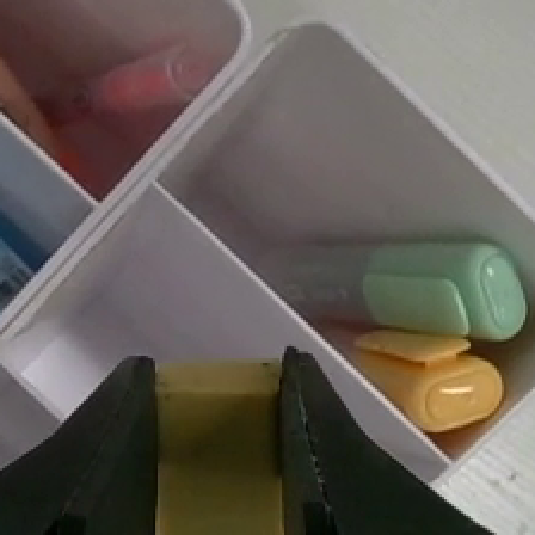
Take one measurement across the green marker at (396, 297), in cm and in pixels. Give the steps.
True span ≈ 2.1 cm
Edge pixels: (396, 244), (396, 326)
Apparent span = 326 - 244 = 82 px
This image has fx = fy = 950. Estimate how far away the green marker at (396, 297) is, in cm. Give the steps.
Distance from the camera = focal length * true span / apparent span = 950 * 2.1 / 82 = 24.3 cm
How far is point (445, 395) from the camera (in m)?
0.209
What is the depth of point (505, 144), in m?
0.356
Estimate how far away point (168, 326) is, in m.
0.285
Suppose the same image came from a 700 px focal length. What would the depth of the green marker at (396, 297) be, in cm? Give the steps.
Distance from the camera = focal length * true span / apparent span = 700 * 2.1 / 82 = 17.9 cm
